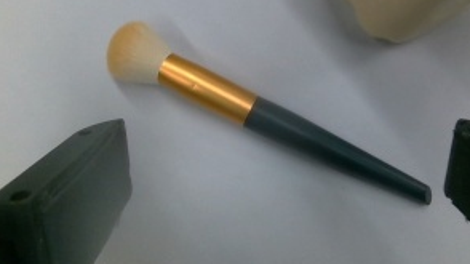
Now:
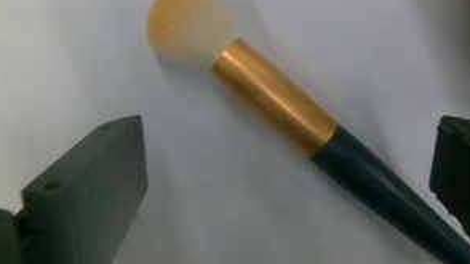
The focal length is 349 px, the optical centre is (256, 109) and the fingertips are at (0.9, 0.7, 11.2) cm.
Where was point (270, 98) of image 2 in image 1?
[203, 86]
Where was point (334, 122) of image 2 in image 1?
[254, 94]
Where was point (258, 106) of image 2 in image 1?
[195, 95]
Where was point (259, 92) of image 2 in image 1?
[194, 84]
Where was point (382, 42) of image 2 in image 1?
[278, 38]
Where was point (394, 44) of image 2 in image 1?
[286, 37]
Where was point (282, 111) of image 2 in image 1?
[213, 93]
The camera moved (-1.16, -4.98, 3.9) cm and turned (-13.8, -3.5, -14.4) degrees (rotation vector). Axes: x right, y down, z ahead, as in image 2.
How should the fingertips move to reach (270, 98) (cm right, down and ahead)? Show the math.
Same point in image 1: (203, 86)
Lens distortion: small
Corrected for the turn = (203, 86) rotated by (13.8, 3.5, 14.4) degrees = (241, -11)
Disparity in y = -11 - 98 = -109 px
Pixels from centre = -11 - 109 = -120 px
Depth = (focal length · move down - pixels from centre · move ahead) / disparity = (349 · (-4.98) - (-120) · 3.9) / (-109) = (-1738.02 - (-468)) / (-109) = -1270.02 / (-109) = 11.7 cm
Right of the camera = (x - centre x) · depth / focal length = (270 - 256) · 11.7 / 349 = 0.5 cm
Down from the camera = (y - centre y) · depth / focal length = (98 - 109) · 11.7 / 349 = -0.4 cm
Offset = (right, down, depth) - fingertips = (0.5, -0.4, 11.7) - (0.9, 0.7, 11.2) = (-0.4, -1.1, 0.5) cm
Between the fingers? maybe
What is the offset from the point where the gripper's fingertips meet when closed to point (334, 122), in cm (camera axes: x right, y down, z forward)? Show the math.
Same point in image 1: (254, 94)
Lens distortion: small
Corrected for the turn = (254, 94) rotated by (13.8, 3.5, 14.4) degrees = (290, 11)
Disparity in y = 11 - 122 = -111 px
Pixels from centre = 11 - 109 = -98 px
Depth = (focal length · move down - pixels from centre · move ahead) / disparity = (349 · (-4.98) - (-98) · 3.9) / (-111) = (-1738.02 - (-382.2)) / (-111) = -1355.82 / (-111) = 12.2 cm
Right of the camera = (x - centre x) · depth / focal length = (334 - 256) · 12.2 / 349 = 2.7 cm
Down from the camera = (y - centre y) · depth / focal length = (122 - 109) · 12.2 / 349 = 0.5 cm
Offset = (right, down, depth) - fingertips = (2.7, 0.5, 12.2) - (0.9, 0.7, 11.2) = (1.8, -0.2, 1.0) cm
Between the fingers? maybe
